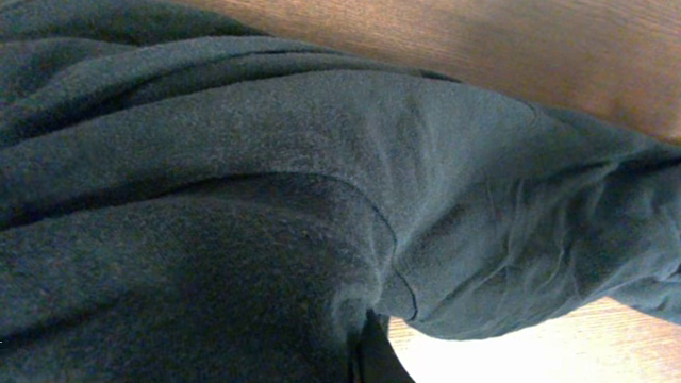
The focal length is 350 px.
Q1. How much depth separates pixel (524, 46) from pixel (662, 73)? Tell me briefly.
A1. Behind pixel (524, 46), at a greater camera distance, sits pixel (662, 73), by 6 cm.

Q2. Which one is farther, camera-wise: pixel (461, 360) or pixel (604, 111)? Tell me briefly.
A2. Checking pixel (461, 360) against pixel (604, 111), the farther from the camera turns out to be pixel (604, 111).

Q3. Depth estimate for pixel (339, 42), please. Tell me briefly.
A3. Along the camera's viewing axis, pixel (339, 42) is 20 cm out.

Q4. what depth is pixel (641, 112) at
Tell me briefly.
A4. Pixel (641, 112) sits 30 cm from the camera.

Q5. Under 20 cm from the camera, pixel (623, 345)?
A5. no

Q6. Distance, pixel (604, 111) to pixel (662, 73)? Tell me briefly.
A6. The distance separating pixel (604, 111) and pixel (662, 73) is roughly 9 cm.

Q7. Let me check the distance from pixel (623, 345) to pixel (339, 42). Tell me briefly.
A7. The actual distance between pixel (623, 345) and pixel (339, 42) is close to 32 cm.

